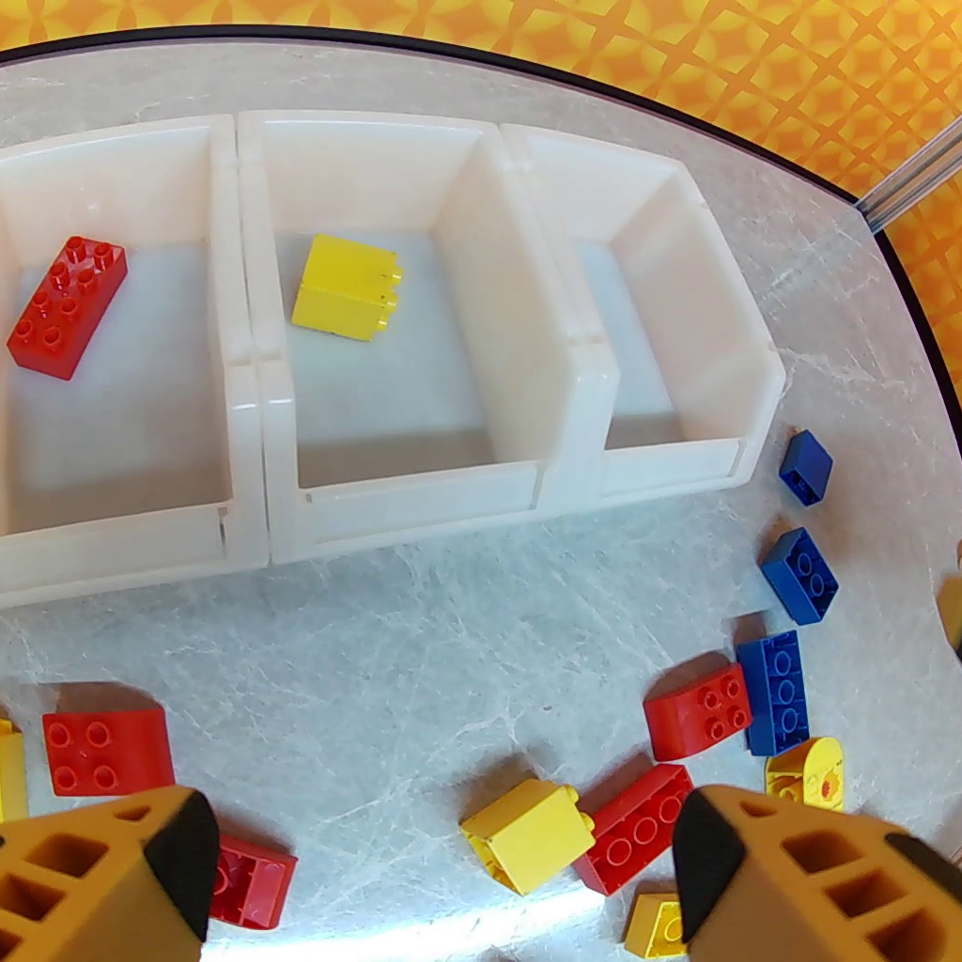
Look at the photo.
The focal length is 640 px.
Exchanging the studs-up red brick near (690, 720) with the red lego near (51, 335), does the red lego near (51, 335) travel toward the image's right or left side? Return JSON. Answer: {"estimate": "right"}
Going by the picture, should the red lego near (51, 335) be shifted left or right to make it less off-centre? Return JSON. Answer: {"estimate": "right"}
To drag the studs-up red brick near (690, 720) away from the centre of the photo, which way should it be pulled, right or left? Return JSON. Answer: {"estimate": "right"}
